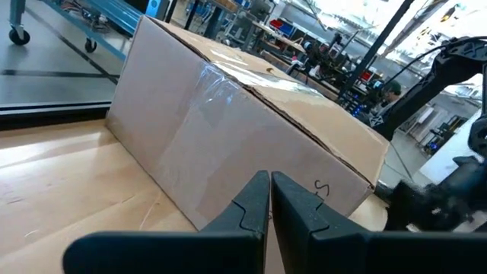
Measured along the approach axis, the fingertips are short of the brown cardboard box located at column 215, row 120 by 146 mm.
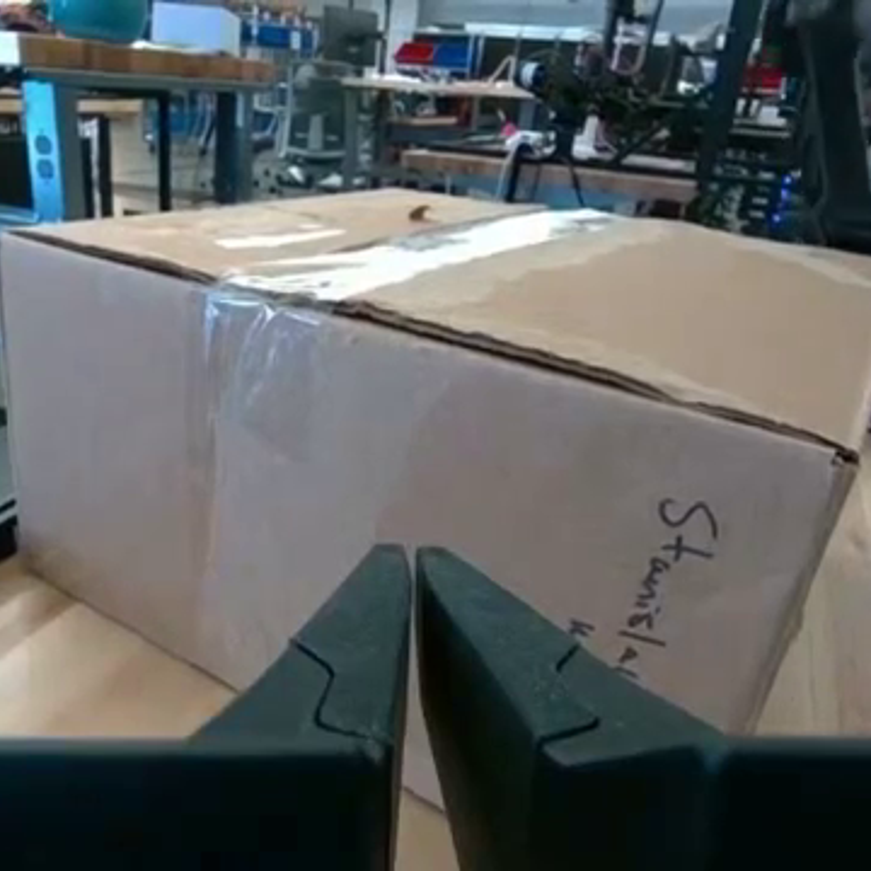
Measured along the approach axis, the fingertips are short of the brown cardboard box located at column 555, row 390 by 100 mm.
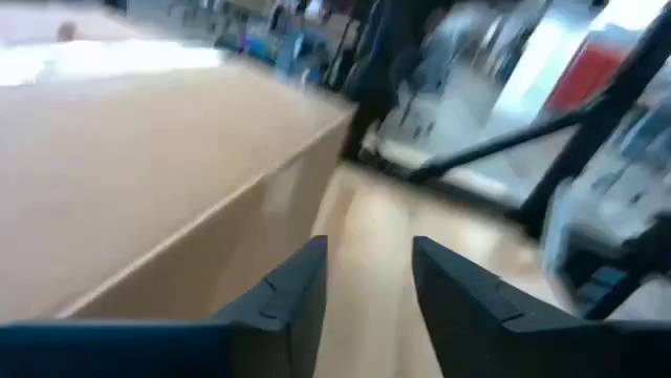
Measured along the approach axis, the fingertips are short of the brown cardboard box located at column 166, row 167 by 61 mm.
